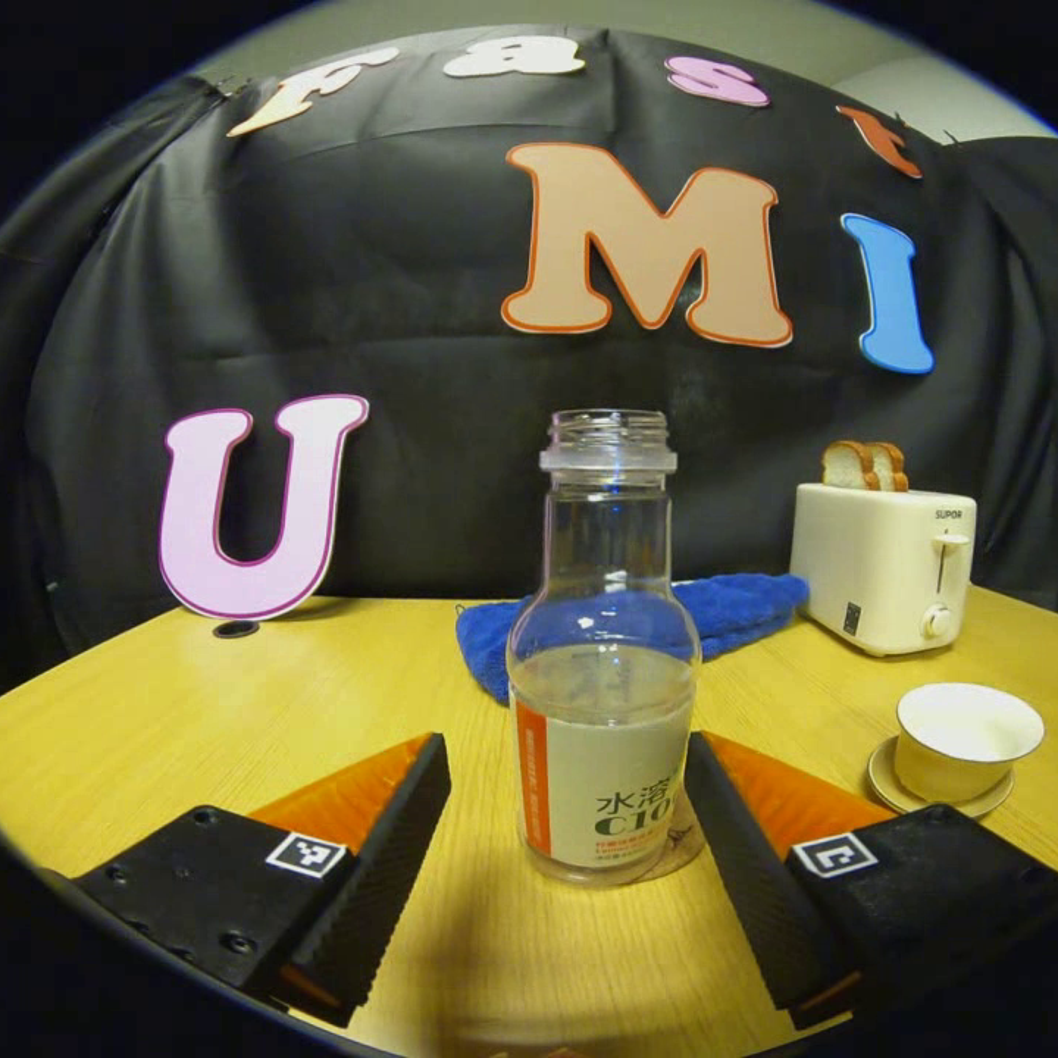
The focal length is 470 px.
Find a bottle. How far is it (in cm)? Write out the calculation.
Location: (601, 641)
Endpoints: (507, 647), (698, 647)
Size in pixels = 698 - 507 = 191 px
Real size ≈ 5.4 cm
Distance from the camera = focal length · real size / size in pixels = 470 · 5.4 / 191 = 13.3 cm
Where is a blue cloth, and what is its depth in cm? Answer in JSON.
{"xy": [738, 604], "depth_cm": 41.1}
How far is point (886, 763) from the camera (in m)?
0.17
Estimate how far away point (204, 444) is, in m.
0.43
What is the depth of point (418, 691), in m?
0.31
